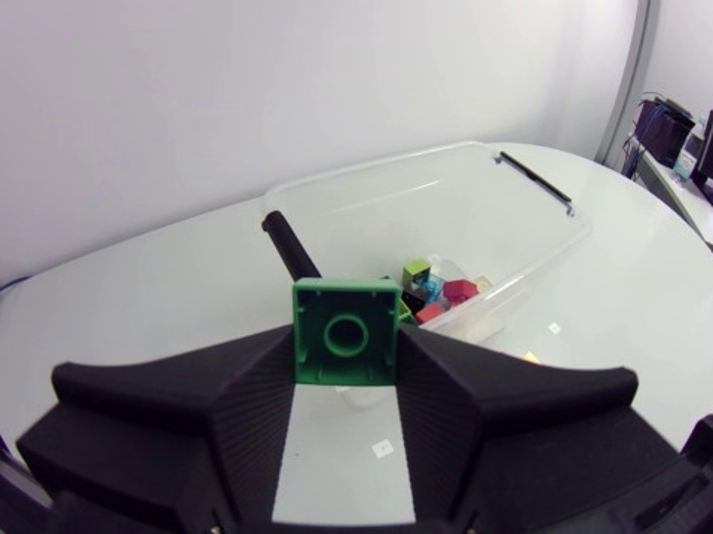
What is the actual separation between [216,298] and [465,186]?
0.359m

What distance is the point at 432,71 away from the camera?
58.6 centimetres

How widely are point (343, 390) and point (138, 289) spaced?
0.328 meters

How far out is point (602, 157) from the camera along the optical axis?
2.595 ft

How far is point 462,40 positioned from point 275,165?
1.539 ft

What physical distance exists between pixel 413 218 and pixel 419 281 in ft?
0.272

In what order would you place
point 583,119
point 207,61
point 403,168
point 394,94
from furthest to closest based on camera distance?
point 583,119
point 394,94
point 207,61
point 403,168

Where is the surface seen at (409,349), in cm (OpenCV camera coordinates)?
(1.4, 2.2, 8.6)

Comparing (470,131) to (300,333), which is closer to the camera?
(300,333)

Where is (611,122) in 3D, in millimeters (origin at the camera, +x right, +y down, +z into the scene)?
(755, -403, 710)

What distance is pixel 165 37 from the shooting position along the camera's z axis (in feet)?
1.060

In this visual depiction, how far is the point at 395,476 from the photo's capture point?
282mm

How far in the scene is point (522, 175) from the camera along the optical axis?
0.338 m

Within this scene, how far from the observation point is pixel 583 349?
0.379 metres

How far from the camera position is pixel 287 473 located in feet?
0.918

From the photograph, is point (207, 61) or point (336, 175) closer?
point (336, 175)

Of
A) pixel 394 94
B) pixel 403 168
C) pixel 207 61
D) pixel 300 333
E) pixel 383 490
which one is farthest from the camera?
pixel 394 94

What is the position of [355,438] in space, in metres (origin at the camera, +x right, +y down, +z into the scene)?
(0.001, 0.174, 0.311)

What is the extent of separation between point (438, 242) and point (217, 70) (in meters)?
0.409

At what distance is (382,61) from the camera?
52.4 cm

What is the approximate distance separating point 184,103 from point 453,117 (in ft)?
1.872

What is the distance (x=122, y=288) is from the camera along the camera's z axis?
418 millimetres

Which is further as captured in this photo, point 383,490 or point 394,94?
point 394,94
